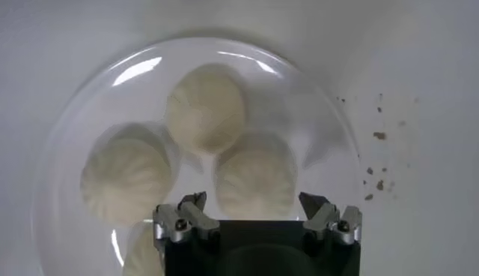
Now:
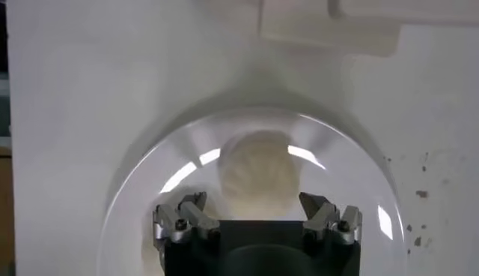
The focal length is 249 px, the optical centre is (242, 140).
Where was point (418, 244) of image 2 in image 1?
[380, 188]
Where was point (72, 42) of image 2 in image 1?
out of view
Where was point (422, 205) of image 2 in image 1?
[380, 148]
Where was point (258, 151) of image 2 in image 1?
[207, 86]
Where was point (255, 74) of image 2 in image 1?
[206, 18]
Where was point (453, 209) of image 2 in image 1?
[412, 152]
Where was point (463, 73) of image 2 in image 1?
[409, 19]
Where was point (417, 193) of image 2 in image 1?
[374, 134]
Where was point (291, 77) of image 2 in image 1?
[241, 21]
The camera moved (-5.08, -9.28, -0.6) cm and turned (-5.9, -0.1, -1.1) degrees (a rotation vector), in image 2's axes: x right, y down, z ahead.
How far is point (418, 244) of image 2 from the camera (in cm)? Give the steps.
Same point in image 1: (380, 188)
Lens distortion: small
Without the rotation = (380, 188) rotated by (5.9, 0.1, 1.1) degrees = (378, 164)
Disparity in y = 164 - 244 = -80 px
Pixels from centre = 164 - 140 = 24 px
Depth = (focal length * move down - pixels from centre * move ahead) / disparity = (249 * (-9.28) - 24 * (-0.6)) / (-80) = (-2310.72 - (-14.4)) / (-80) = -2296.32 / (-80) = 28.7 cm
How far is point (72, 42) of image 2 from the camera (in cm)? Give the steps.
Same point in image 1: out of view, so can't triangulate
Estimated depth: about 25.0 cm
